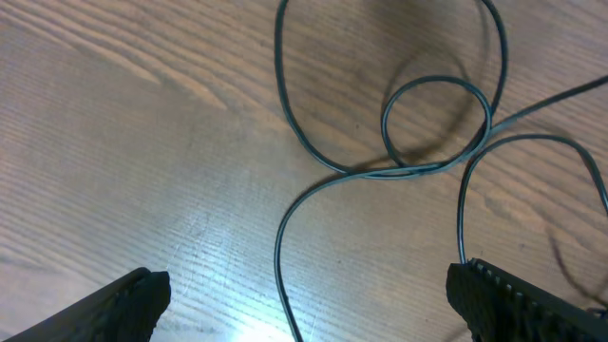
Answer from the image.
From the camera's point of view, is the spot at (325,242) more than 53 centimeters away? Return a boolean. false
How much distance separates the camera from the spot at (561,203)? 27.5 centimeters or so.
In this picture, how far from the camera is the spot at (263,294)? Roughly 26.7 centimeters.
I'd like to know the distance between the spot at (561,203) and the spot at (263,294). I get 27.8 centimeters.
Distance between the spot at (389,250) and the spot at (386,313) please About 5.6 centimeters apart.
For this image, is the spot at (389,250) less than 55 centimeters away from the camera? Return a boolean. true
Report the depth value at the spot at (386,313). The depth is 27.1 centimeters.
